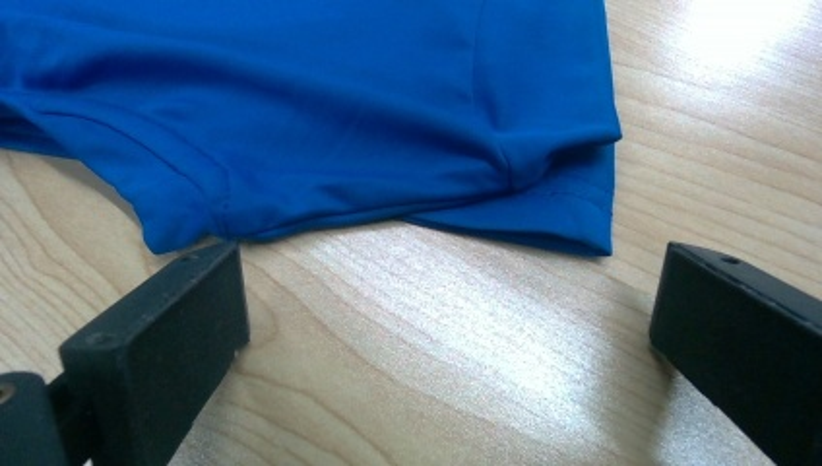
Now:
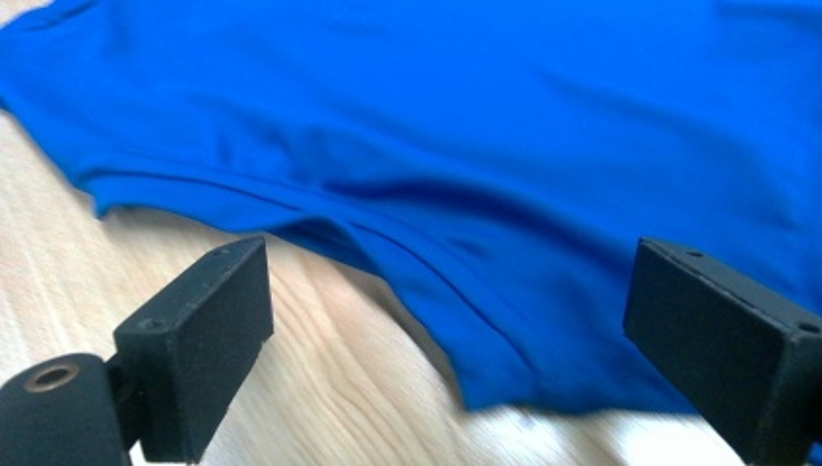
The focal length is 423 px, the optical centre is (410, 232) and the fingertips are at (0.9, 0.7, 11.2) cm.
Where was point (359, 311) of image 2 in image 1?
[67, 195]
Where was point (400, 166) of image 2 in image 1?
[97, 45]
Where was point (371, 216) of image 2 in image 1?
[72, 102]
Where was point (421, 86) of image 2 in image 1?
out of view
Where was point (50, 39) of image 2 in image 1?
out of view
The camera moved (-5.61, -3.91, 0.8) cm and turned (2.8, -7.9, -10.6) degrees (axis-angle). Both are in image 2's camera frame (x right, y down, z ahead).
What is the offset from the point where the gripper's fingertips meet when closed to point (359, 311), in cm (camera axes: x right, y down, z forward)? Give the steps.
In image 1: (67, 195)
Lens distortion: small
Without the rotation = (67, 195) rotated by (-2.8, 7.9, 10.6) degrees = (165, 167)
Shift in x = 165 − 359 = -194 px
Pixels from centre = 165 − 410 = -245 px
Depth = (focal length × move right − pixels from centre × move ahead) / shift = (423 × (-5.61) − (-245) × 0.8) / (-194) = (-2373.03 − (-196)) / (-194) = -2177.03 / (-194) = 11.2 cm
Right of the camera = (x − centre x) × depth / focal length = (359 − 410) × 11.2 / 423 = -1.4 cm
Down from the camera = (y − centre y) × depth / focal length = (311 − 232) × 11.2 / 423 = 2.1 cm
Offset = (right, down, depth) − fingertips = (-1.4, 2.1, 11.2) − (0.9, 0.7, 11.2) = (-2.3, 1.4, 0.0) cm
Would closing now pinch that exact spot? maybe
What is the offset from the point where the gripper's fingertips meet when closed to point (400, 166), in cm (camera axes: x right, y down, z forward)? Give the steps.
In image 1: (97, 45)
Lens distortion: small
Without the rotation = (97, 45) rotated by (-2.8, 7.9, 10.6) degrees = (217, 39)
Shift in x = 217 − 400 = -183 px
Pixels from centre = 217 − 410 = -193 px
Depth = (focal length × move right − pixels from centre × move ahead) / shift = (423 × (-5.61) − (-193) × 0.8) / (-183) = (-2373.03 − (-154.4)) / (-183) = -2218.63 / (-183) = 12.1 cm
Right of the camera = (x − centre x) × depth / focal length = (400 − 410) × 12.1 / 423 = -0.3 cm
Down from the camera = (y − centre y) × depth / focal length = (166 − 232) × 12.1 / 423 = -1.9 cm
Offset = (right, down, depth) − fingertips = (-0.3, -1.9, 12.1) − (0.9, 0.7, 11.2) = (-1.2, -2.6, 0.9) cm
Would closing now pinch that exact spot? no
